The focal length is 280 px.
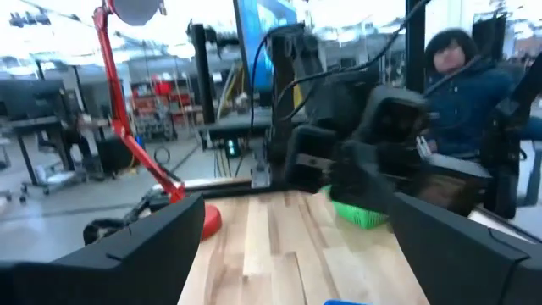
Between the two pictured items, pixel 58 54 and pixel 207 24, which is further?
pixel 58 54

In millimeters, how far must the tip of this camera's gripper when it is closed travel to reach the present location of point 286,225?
462

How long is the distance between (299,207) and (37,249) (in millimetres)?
2739

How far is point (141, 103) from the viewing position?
5.012m

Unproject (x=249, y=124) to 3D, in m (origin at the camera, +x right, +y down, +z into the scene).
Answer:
(-0.094, -0.117, 1.071)

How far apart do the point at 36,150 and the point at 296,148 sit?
4.913m

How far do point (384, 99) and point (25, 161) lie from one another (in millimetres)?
4832

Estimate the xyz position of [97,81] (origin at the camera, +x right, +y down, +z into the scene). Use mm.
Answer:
(-2945, -1227, 4553)

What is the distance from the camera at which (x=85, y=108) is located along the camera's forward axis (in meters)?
4.258

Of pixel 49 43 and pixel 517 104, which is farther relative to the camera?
pixel 49 43

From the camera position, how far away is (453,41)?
1305 mm

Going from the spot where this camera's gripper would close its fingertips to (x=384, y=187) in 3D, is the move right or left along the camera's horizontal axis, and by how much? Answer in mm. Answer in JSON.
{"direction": "right", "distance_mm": 73}

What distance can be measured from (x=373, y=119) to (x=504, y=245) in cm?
21.6

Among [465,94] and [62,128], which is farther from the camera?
[62,128]

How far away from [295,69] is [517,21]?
451.8cm

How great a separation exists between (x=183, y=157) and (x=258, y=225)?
4220 mm

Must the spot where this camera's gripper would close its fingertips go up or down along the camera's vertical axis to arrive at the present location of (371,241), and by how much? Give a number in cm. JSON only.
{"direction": "down", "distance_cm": 12.9}

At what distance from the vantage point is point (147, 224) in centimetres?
7.6

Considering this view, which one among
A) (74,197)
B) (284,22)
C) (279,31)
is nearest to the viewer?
(279,31)

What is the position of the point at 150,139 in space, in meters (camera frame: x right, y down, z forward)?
(-2.347, -0.298, 5.208)

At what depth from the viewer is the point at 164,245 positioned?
0.246 feet

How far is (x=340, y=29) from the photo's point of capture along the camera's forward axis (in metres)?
3.952

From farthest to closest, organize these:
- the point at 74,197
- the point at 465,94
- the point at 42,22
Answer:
the point at 42,22
the point at 74,197
the point at 465,94

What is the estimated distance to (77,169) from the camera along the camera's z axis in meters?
3.987

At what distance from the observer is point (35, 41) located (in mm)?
4093

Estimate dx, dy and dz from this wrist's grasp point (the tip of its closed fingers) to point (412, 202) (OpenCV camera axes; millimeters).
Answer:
(38, -3, -15)

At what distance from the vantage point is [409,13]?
2.157 ft
